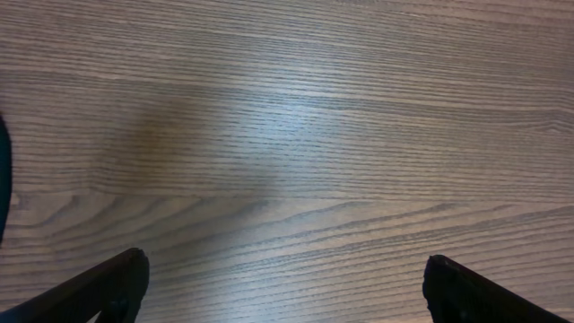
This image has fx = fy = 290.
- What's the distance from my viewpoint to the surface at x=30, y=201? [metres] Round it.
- about 0.22 metres
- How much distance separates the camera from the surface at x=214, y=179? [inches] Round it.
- about 10 inches
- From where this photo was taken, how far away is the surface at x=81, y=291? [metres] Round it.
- about 0.07 metres
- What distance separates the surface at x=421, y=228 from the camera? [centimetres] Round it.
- about 29 centimetres
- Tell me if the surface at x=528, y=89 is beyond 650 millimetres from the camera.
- no
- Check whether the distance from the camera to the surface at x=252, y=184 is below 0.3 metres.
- yes
